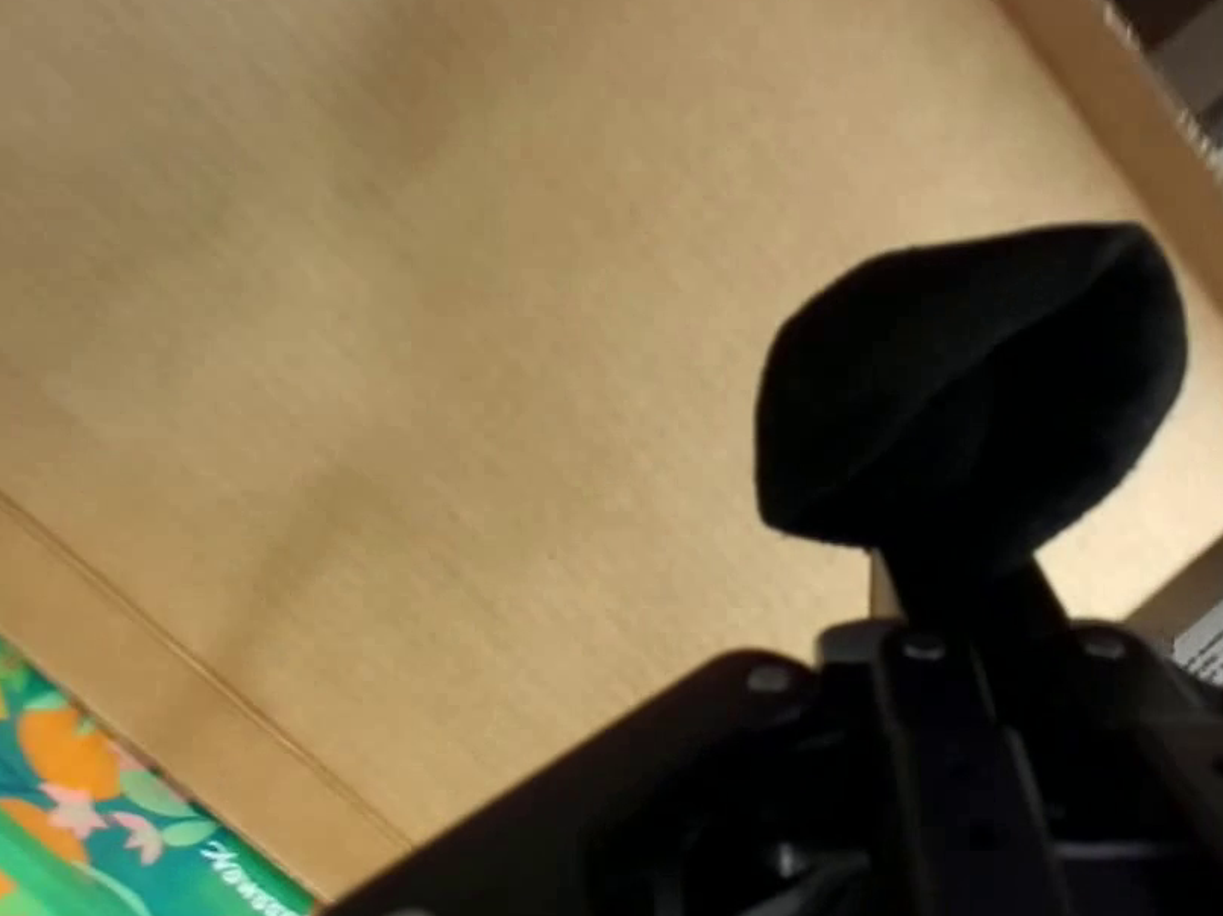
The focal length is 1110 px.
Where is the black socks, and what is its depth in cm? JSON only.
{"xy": [971, 393], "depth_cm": 13.3}
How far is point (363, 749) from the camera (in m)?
0.356
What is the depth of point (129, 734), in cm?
30.6
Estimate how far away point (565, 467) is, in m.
0.344
